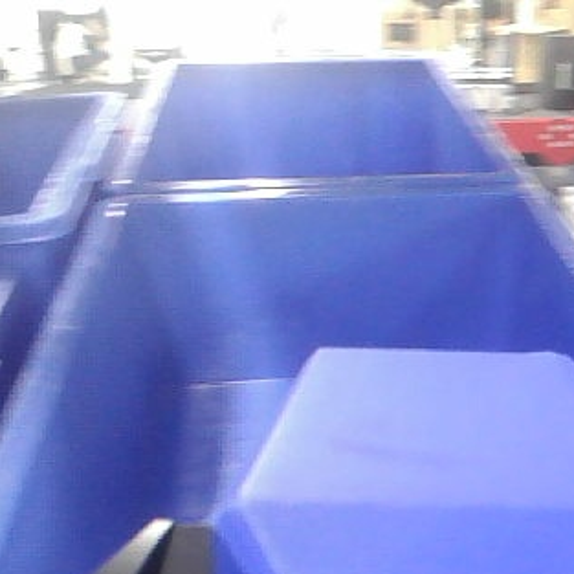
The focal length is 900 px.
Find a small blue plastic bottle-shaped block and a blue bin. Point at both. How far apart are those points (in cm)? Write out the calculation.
Small blue plastic bottle-shaped block: pixel (450, 551), depth ≈ 7.7 cm
Blue bin: pixel (312, 123), depth ≈ 111.4 cm
Gap in the image plane ≈ 37.5 cm
Depth gap = 111.4 - 7.7 = 103.7 cm
Straight-line distance = √(gap in the image plane² + depth gap²) = √(37.5² + 103.7²) = 110.3 cm
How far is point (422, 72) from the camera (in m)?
1.100
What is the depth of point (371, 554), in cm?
7.6
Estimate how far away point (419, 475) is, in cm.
9.0
